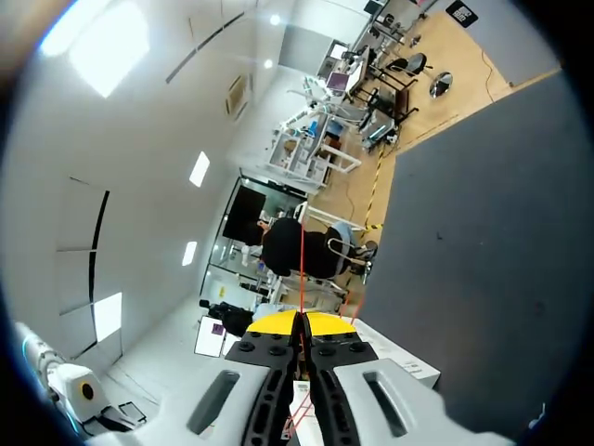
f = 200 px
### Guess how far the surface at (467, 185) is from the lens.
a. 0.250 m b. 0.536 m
a.

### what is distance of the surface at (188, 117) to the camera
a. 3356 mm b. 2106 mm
b.

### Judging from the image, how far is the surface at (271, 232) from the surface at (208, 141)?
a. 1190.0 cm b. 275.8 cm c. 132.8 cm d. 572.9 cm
b.

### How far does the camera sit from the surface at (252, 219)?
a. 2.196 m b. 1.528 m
a.

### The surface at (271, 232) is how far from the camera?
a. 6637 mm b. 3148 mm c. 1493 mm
c.

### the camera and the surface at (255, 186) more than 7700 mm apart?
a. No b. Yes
a.

